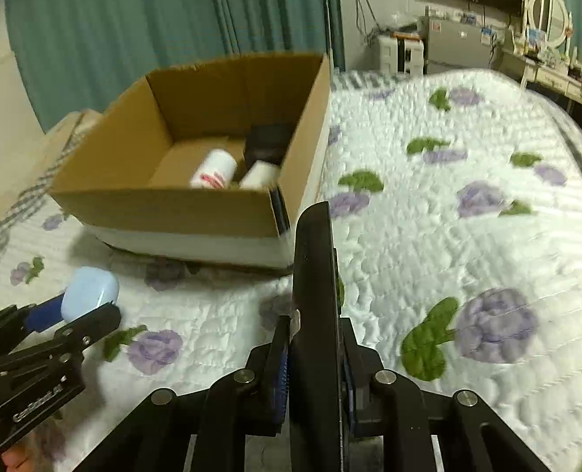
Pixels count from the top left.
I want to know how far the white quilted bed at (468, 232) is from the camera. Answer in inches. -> 6.0 inches
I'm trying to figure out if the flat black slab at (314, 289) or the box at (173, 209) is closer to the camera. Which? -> the flat black slab
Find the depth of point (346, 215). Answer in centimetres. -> 22.3 centimetres
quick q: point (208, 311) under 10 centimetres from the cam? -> nope
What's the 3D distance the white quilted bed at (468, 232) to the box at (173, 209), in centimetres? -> 18.7 centimetres
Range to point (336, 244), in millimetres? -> 206 millimetres
